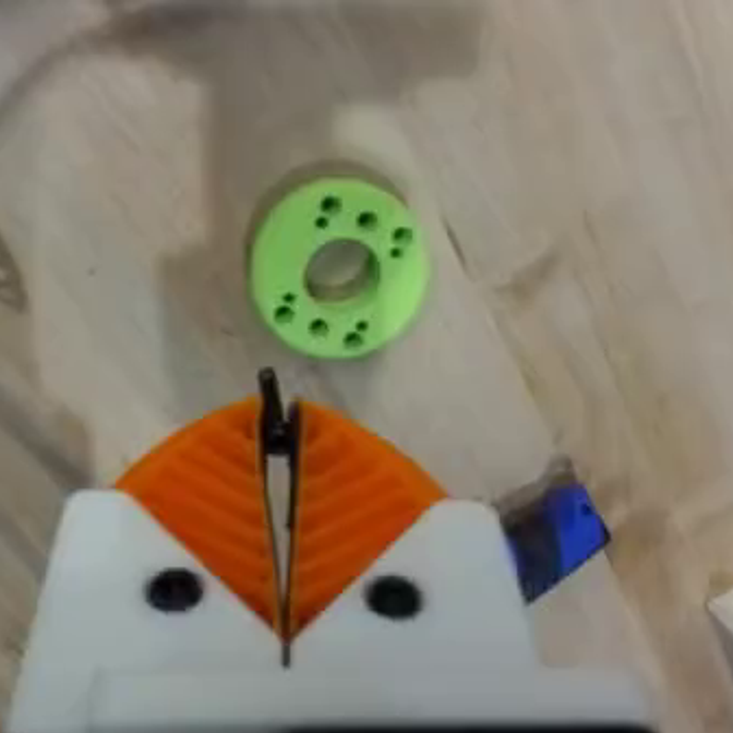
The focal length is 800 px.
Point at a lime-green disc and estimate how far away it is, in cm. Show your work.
Location: (339, 219)
Edges: (249, 267), (428, 267)
Span in the image = 428 - 249 = 179 px
Real span ≈ 8.8 cm
Depth = focal length · real span / span in the image = 800 · 8.8 / 179 = 39.3 cm
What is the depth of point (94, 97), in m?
0.366
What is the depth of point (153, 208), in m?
0.388
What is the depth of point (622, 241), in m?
0.418
